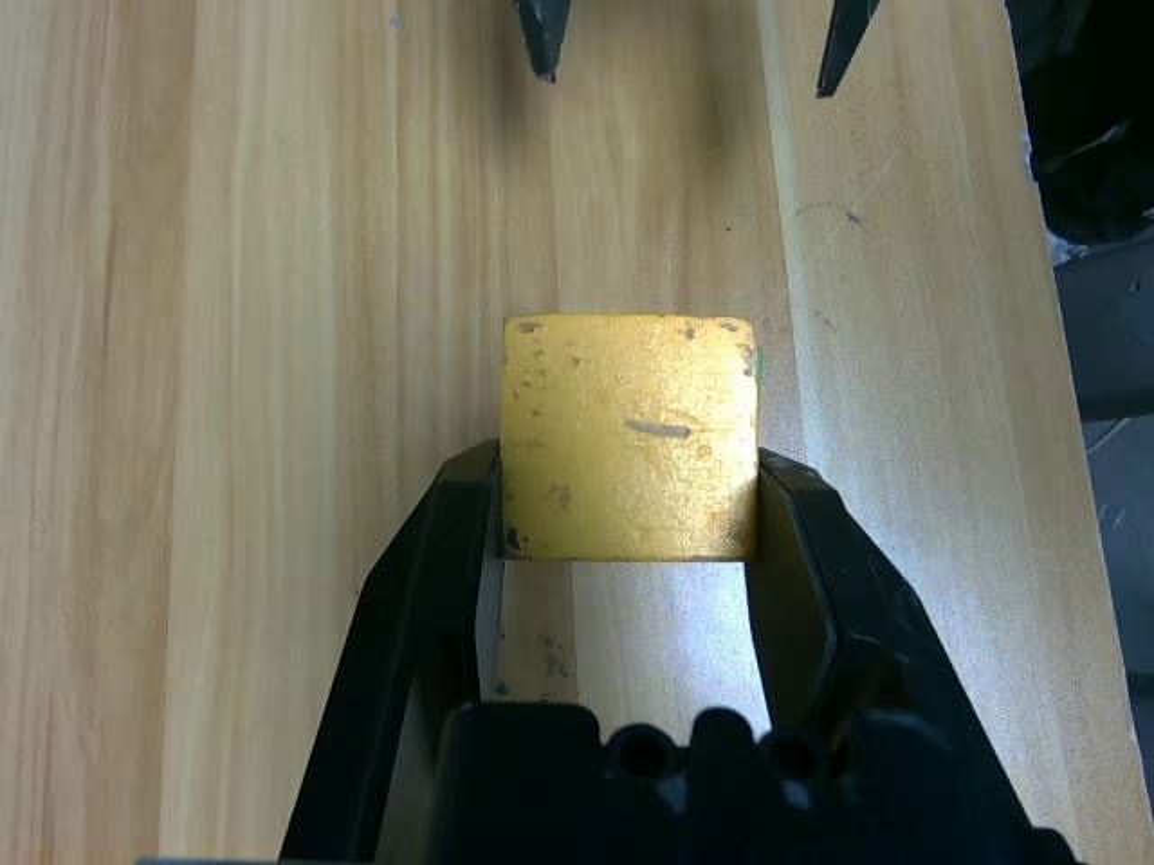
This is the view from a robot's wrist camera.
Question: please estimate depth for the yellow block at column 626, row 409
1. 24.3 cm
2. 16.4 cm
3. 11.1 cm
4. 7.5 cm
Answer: 3

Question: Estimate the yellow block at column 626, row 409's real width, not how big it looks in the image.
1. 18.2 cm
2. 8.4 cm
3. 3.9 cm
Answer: 3

